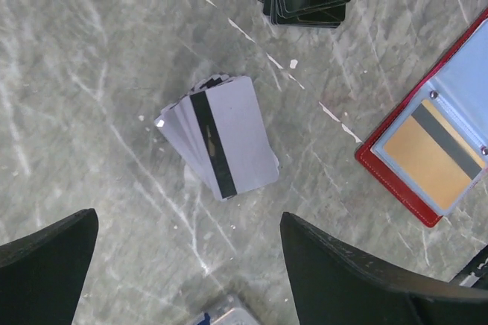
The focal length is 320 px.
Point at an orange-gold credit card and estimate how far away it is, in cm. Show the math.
Position in the image: (426, 147)
Edge pixels: (411, 179), (458, 133)
Apparent size = √((458 - 411)² + (179 - 133)²) = 66 px
True size ≈ 5.4 cm
Distance = focal length × true size / apparent size = 320 × 5.4 / 66 = 26.2 cm
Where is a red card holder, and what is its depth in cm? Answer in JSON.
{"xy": [369, 160], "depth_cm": 27.1}
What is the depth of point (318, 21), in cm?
24.3
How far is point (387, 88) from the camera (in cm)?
26.4
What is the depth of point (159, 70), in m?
0.249
